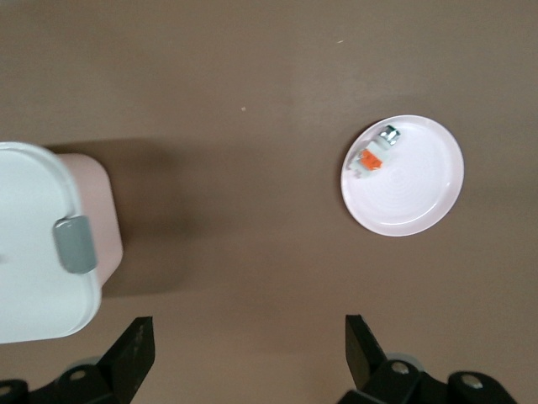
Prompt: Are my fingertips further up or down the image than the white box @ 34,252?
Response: Down

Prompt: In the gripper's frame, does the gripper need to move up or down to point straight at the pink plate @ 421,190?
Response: Up

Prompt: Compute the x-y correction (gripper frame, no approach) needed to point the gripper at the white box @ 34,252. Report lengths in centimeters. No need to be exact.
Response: Left 26 centimeters / down 2 centimeters

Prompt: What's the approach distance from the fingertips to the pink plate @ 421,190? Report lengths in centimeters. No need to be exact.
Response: Approximately 35 centimeters

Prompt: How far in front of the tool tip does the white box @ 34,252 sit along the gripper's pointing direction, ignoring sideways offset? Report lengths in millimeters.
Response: Approximately 208 millimeters

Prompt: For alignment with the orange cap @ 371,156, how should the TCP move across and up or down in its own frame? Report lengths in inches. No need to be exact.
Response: Right 6 inches / up 4 inches

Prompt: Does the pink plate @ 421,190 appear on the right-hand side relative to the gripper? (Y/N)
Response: Y

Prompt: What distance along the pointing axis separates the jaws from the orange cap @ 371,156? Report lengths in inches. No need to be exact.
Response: Approximately 13 inches

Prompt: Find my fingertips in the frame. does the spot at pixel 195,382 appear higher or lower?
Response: Lower

